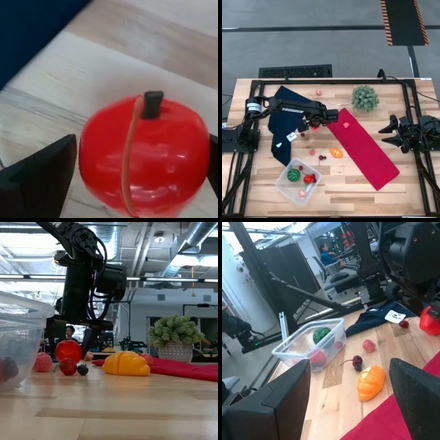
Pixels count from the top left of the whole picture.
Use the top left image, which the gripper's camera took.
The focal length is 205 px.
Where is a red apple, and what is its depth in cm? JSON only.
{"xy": [143, 155], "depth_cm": 7.7}
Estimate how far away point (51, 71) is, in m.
0.124
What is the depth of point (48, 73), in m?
0.124
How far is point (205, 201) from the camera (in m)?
0.127
